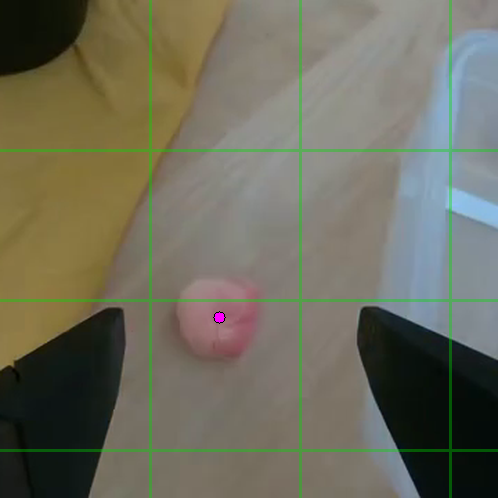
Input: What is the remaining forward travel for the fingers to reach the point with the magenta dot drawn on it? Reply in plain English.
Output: 4.0cm along the approach axis.
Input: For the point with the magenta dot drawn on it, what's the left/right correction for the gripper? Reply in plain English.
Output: 0.6cm to the left, approximately.
